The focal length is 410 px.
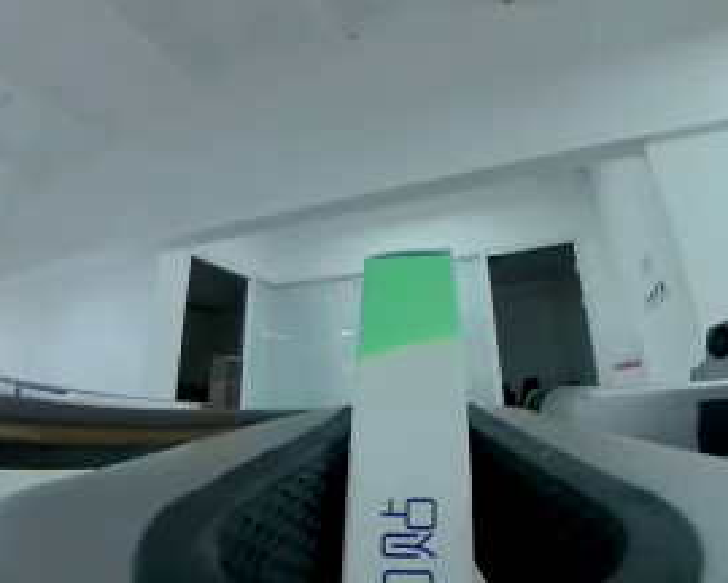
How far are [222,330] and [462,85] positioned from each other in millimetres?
3615

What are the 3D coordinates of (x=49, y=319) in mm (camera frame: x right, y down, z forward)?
(-3413, 424, 3990)

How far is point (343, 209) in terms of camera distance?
2.656 m

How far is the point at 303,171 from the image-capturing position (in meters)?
2.707

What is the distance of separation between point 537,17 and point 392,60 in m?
1.081

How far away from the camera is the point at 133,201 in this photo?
342.5cm

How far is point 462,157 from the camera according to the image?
2.238 metres

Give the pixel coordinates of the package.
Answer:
(408, 333)

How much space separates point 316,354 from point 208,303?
1.304 metres

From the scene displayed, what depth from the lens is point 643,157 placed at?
191.1cm

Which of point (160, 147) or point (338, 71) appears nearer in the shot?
point (338, 71)

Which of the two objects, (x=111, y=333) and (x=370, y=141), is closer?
(x=370, y=141)

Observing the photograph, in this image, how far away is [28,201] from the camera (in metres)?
4.405

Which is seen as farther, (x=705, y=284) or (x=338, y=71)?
(x=338, y=71)

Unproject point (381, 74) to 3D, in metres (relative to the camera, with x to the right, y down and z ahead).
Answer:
(0.102, -1.525, 2.602)

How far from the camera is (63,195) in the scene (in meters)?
4.009

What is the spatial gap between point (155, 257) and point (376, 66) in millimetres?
2534

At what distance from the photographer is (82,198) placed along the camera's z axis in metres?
3.825
